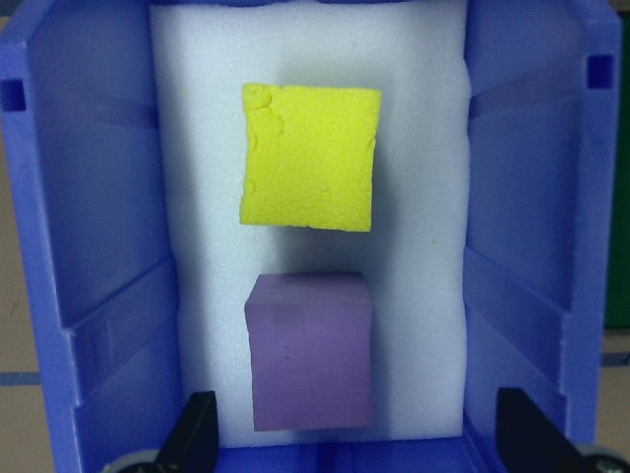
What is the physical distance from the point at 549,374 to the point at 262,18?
0.712ft

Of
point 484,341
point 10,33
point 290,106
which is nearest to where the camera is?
point 10,33

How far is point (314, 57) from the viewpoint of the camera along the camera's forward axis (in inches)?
9.56

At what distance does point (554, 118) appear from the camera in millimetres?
169

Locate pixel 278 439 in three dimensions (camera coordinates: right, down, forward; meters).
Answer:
(-0.025, 0.125, 0.282)

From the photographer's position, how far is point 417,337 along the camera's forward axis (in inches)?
10.58

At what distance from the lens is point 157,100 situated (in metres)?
0.25

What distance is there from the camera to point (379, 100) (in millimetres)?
192

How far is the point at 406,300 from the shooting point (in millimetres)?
265

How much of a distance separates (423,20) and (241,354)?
8.34 inches

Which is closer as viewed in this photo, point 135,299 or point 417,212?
point 135,299

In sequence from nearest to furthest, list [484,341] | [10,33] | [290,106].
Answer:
[10,33]
[290,106]
[484,341]

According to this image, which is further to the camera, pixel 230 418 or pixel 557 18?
pixel 230 418

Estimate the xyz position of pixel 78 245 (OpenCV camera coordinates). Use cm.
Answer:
(-9.3, 0.3, 17.6)

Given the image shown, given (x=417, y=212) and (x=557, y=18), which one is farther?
(x=417, y=212)

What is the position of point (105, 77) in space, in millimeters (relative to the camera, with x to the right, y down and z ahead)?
(-92, -69, 197)

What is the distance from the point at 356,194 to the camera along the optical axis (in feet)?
0.65

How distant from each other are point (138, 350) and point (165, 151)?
10.6cm

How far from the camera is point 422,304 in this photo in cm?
26.5

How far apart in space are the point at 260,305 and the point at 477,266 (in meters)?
0.12

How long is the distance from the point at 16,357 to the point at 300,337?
225 millimetres

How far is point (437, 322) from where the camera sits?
267mm

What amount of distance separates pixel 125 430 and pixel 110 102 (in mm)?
148
